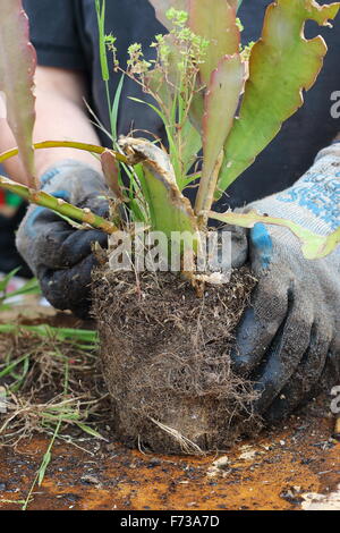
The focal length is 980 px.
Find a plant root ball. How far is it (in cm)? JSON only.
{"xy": [172, 358], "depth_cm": 61.7}
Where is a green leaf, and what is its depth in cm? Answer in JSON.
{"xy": [218, 123], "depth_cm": 58.9}
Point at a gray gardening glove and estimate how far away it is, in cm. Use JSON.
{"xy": [62, 239], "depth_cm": 72.3}
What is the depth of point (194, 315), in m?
0.61
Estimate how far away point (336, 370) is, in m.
0.68
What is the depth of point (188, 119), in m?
0.64
